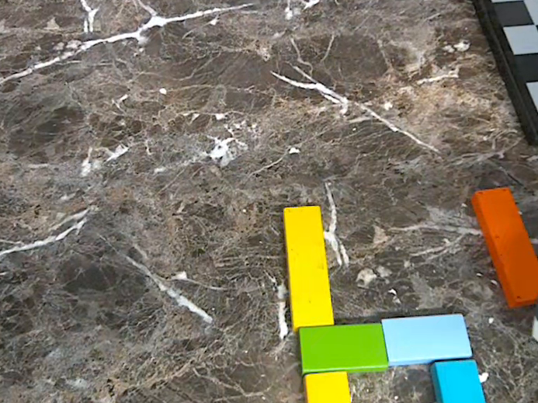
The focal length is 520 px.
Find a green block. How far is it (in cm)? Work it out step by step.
Location: (334, 345)
Edges: (301, 350), (385, 347)
Apparent span = √((385 - 301)² + (350 - 347)²) = 84 px
Actual span ≈ 6.0 cm
Distance = focal length · actual span / apparent span = 520 · 6.0 / 84 = 37.1 cm
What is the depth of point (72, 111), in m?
0.479
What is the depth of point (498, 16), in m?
0.507
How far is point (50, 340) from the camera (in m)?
0.382
